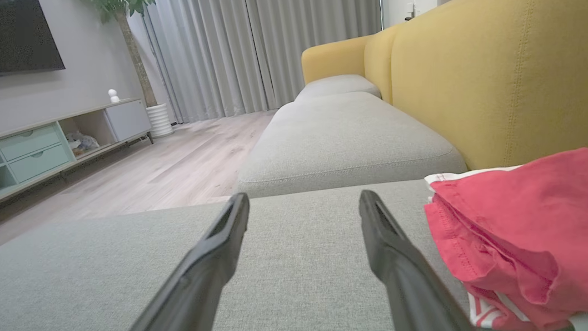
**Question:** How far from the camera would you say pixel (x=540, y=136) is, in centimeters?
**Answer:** Approximately 48.4 cm.

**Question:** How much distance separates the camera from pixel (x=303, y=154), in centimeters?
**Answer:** Approximately 68.8 cm.

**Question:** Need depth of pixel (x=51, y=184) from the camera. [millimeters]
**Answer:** Approximately 2177 mm.

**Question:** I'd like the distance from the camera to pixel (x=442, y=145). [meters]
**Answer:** Approximately 0.636 m.

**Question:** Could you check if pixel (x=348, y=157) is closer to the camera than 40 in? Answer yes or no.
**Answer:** Yes.

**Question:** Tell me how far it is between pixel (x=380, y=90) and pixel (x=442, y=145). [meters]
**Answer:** Approximately 1.200 m.

